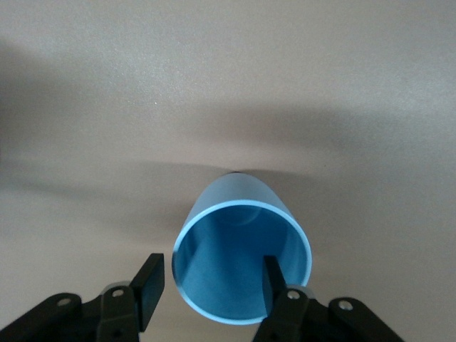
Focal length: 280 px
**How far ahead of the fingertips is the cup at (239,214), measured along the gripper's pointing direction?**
9.3 cm.

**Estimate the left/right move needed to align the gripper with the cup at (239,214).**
1.8 cm to the right.

